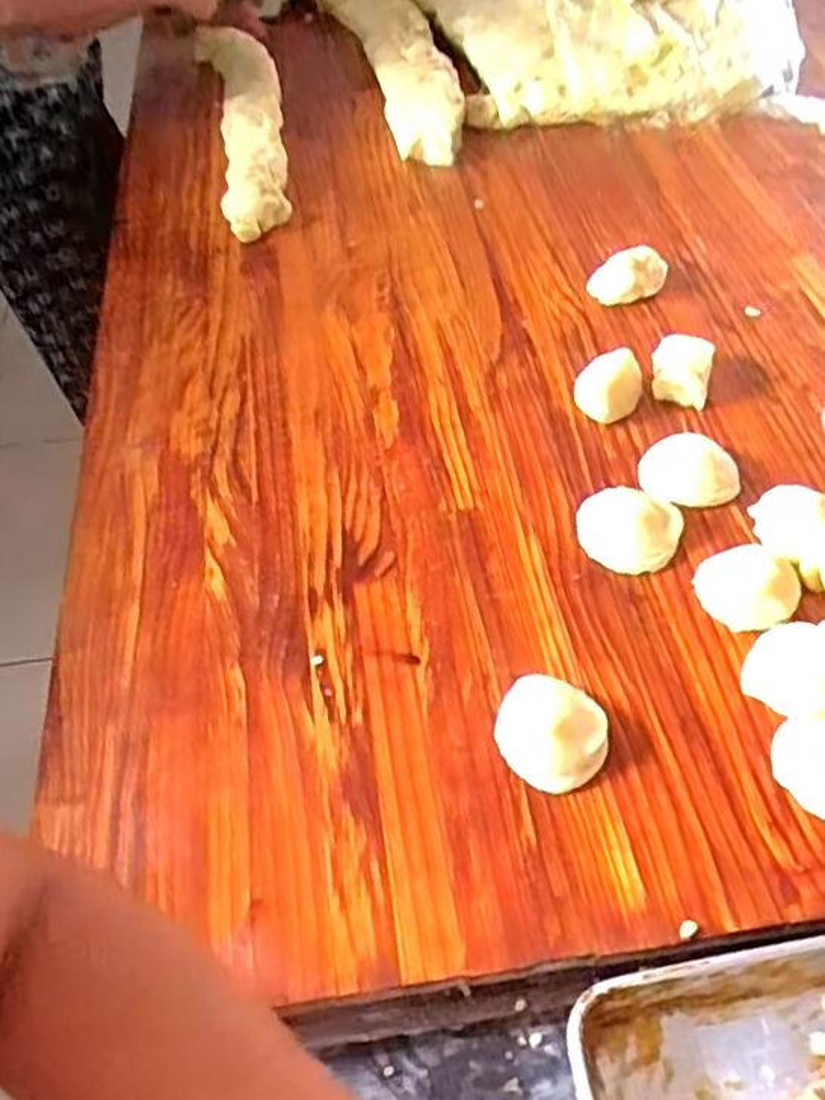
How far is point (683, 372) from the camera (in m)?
0.882
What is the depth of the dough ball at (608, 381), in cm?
87.2
